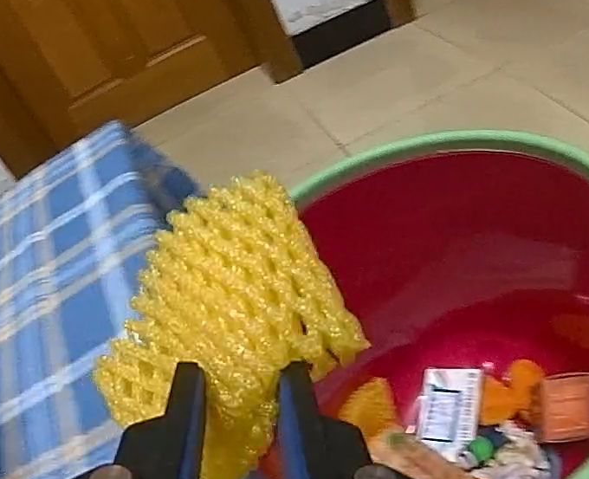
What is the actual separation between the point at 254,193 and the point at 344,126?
1251 mm

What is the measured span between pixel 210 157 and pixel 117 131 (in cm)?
106.0

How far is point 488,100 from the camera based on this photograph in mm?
1233

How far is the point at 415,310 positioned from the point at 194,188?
24.7cm

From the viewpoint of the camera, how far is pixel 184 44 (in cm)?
169.1

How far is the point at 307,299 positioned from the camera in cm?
13.6

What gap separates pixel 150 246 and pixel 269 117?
4.184 ft

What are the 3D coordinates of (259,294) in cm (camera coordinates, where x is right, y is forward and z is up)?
(-0.9, 13.6, -1.4)

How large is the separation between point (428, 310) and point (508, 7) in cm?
150.1

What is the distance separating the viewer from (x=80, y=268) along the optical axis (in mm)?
316

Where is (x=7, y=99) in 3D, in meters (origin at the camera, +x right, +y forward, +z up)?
(-0.919, 1.501, 0.462)

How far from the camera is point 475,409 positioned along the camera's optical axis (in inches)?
16.50

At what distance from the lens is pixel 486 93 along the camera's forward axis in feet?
4.119

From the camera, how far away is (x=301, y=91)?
1.572 metres

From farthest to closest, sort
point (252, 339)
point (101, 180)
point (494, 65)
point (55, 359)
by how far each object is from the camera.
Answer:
point (494, 65) > point (101, 180) > point (55, 359) > point (252, 339)

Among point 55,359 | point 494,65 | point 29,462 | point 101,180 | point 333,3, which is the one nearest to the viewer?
point 29,462

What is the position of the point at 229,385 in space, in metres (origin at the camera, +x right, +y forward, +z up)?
(-0.015, 0.122, -0.035)

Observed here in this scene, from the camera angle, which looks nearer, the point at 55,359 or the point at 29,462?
the point at 29,462

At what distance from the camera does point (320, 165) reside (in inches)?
50.45

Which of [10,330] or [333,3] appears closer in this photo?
[10,330]

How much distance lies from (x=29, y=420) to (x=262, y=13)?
4.847ft

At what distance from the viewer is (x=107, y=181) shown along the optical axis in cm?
38.0

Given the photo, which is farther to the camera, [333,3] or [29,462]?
[333,3]
